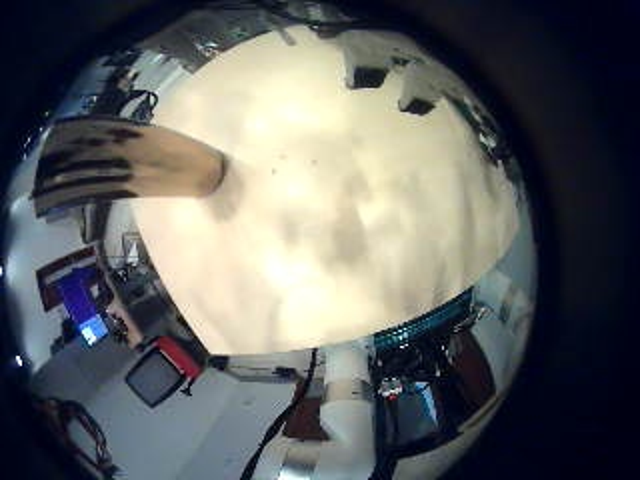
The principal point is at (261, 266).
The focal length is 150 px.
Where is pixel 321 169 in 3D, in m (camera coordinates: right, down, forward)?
(0.088, -0.149, 0.197)

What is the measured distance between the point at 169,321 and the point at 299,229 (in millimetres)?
2378

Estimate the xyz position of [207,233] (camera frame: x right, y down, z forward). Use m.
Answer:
(-0.120, -0.071, 0.304)

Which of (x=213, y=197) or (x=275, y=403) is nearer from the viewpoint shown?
(x=213, y=197)

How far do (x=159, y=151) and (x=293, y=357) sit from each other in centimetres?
162.0

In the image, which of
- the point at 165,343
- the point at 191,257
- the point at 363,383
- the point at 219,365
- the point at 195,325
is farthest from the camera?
the point at 219,365

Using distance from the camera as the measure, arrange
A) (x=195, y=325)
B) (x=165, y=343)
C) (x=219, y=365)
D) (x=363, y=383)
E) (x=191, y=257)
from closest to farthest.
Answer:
(x=363, y=383)
(x=191, y=257)
(x=195, y=325)
(x=165, y=343)
(x=219, y=365)

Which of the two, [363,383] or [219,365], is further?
[219,365]

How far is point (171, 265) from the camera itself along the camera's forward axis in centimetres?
38.4

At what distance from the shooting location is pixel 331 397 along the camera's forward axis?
0.19 metres

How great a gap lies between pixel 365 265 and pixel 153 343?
6.589 ft

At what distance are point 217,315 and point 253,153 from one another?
0.38 metres

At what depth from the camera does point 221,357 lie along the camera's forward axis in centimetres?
169.6

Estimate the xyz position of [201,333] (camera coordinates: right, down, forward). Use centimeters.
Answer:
(-20.1, 21.6, 43.8)

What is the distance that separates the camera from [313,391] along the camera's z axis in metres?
1.23

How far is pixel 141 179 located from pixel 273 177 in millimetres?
190

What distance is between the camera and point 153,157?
114mm

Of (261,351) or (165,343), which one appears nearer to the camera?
(261,351)

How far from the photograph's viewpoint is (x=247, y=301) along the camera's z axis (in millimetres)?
326

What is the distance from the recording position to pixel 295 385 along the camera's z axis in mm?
1352

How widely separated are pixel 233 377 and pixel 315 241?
223.8 cm

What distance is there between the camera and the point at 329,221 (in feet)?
0.72

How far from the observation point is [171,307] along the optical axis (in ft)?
6.14
